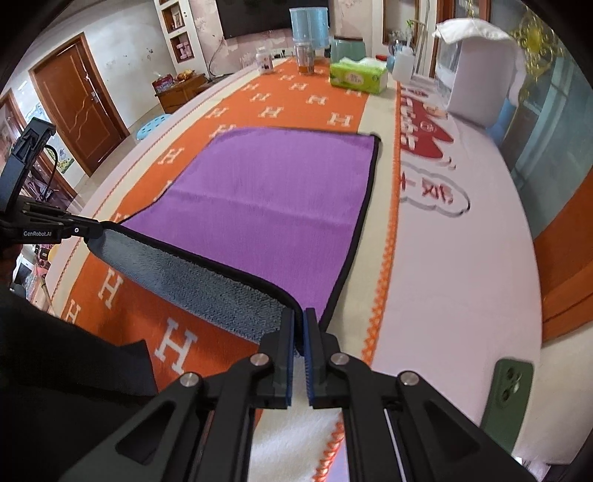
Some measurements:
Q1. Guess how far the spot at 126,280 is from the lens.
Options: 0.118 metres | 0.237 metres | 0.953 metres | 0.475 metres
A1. 0.237 metres

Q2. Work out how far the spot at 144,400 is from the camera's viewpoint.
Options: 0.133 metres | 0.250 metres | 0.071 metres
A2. 0.133 metres

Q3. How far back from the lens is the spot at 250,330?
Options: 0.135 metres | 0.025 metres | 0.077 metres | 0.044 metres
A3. 0.135 metres

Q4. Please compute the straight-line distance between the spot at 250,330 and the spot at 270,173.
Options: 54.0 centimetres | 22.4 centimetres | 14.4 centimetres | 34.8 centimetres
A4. 22.4 centimetres

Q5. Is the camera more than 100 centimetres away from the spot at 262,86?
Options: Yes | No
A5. No

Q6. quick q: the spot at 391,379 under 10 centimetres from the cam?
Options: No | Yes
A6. Yes

